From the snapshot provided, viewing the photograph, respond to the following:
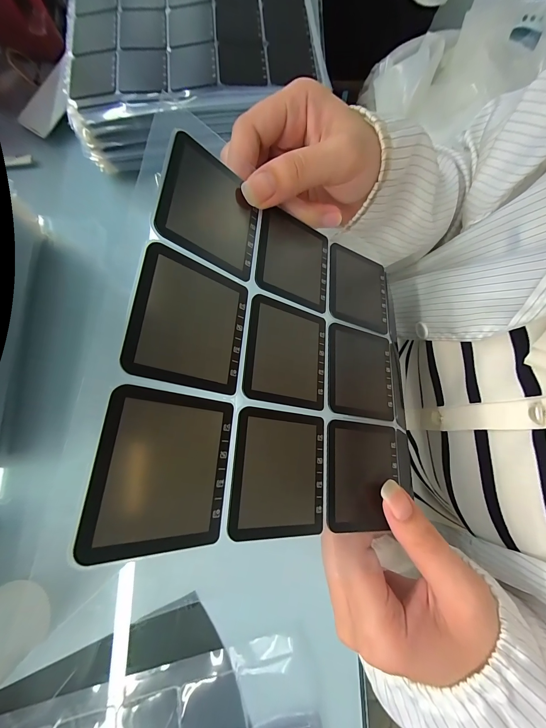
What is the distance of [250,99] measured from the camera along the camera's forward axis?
0.29 m

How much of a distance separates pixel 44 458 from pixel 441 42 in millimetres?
1198

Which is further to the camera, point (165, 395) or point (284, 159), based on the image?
point (284, 159)

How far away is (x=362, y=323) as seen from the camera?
18.4cm

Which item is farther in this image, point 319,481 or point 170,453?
point 170,453

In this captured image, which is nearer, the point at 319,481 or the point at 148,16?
the point at 319,481

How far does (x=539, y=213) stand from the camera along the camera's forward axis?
18.5cm

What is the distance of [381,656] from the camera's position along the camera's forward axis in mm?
126

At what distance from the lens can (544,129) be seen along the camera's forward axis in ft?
0.61

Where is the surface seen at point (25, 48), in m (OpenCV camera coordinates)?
(-0.343, -0.437, 0.386)

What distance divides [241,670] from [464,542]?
0.23 m

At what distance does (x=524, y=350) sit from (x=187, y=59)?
1.380ft

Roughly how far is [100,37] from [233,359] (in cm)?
43.2

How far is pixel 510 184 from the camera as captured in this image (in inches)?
8.16

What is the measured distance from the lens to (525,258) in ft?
0.63

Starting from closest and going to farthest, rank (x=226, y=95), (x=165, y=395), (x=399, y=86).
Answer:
(x=165, y=395), (x=226, y=95), (x=399, y=86)

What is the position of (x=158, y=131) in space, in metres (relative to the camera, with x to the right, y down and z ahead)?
(-0.127, -0.259, 0.311)

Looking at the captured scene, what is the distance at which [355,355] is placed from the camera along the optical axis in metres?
0.17

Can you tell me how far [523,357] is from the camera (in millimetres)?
187

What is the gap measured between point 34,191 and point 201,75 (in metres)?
0.27

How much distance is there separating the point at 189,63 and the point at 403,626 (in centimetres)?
49.1

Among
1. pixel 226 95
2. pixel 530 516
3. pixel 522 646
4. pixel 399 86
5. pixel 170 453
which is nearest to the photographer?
pixel 522 646

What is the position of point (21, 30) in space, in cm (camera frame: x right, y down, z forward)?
(-33.2, -44.1, 36.8)
